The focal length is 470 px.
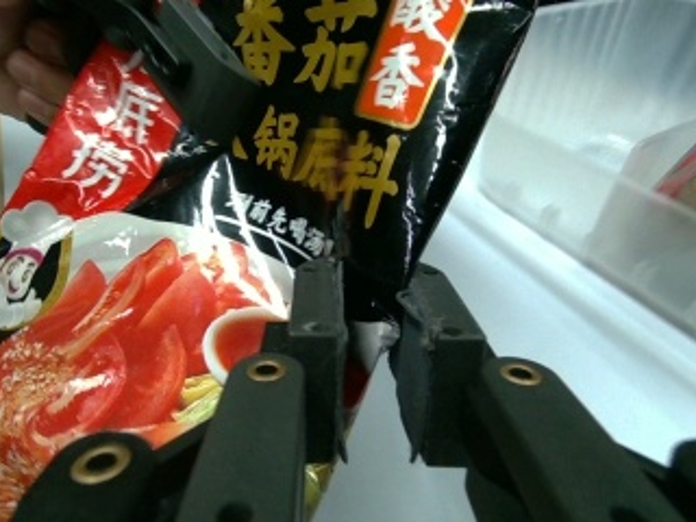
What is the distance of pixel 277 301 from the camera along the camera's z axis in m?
0.100

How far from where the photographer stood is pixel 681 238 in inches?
7.52

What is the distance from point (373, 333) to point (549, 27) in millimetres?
231

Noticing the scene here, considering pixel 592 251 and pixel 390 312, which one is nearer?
pixel 390 312

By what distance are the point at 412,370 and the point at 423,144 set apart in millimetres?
41

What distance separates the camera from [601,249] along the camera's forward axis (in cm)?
22.5

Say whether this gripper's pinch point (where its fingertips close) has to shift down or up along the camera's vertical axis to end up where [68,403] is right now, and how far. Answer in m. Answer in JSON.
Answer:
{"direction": "down", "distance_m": 0.022}

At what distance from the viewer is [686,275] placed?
0.195 meters

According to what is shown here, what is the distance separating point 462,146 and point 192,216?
6.2cm

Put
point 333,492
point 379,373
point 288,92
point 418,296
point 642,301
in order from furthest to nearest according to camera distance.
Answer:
point 642,301, point 379,373, point 333,492, point 288,92, point 418,296

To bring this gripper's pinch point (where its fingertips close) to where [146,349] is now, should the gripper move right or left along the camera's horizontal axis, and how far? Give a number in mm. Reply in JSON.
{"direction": "left", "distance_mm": 43}

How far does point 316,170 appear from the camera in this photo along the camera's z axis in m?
0.101

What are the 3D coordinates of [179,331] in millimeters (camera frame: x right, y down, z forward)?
(-35, 15, 96)

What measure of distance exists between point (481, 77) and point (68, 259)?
101 mm

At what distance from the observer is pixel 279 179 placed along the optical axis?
0.107 metres

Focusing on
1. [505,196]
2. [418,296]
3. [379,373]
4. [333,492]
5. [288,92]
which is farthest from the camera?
[505,196]

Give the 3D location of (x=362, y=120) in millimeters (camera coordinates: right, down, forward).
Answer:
(3, -28, 94)

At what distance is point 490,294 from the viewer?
21.8 centimetres

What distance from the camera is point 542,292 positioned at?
0.725 feet

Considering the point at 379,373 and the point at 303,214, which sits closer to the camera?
the point at 303,214

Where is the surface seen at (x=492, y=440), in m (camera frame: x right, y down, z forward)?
(0.019, 0.024, 0.065)

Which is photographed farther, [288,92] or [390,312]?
[288,92]

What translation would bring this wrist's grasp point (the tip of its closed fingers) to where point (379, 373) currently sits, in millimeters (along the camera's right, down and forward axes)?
(10, 36, 70)

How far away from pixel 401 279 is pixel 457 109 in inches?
1.31

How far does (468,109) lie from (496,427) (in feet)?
0.185

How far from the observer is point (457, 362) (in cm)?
7.3

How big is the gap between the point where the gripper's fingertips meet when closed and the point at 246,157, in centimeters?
4.7
